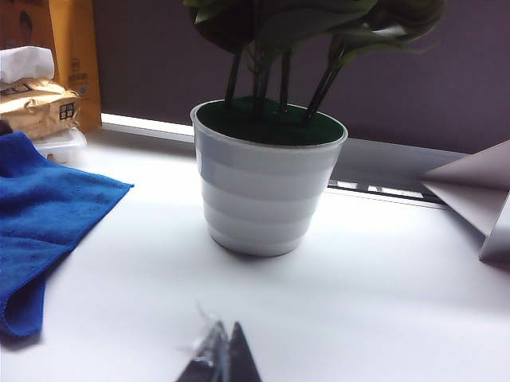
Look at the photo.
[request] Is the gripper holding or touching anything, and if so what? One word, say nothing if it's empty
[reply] Nothing
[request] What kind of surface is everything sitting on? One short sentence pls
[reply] Everything is sitting on a smooth white surface.
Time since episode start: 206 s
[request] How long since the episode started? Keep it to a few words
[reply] 206 seconds
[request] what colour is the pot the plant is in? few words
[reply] White, maybe slightly grey
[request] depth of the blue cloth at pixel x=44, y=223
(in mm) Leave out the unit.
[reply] 389
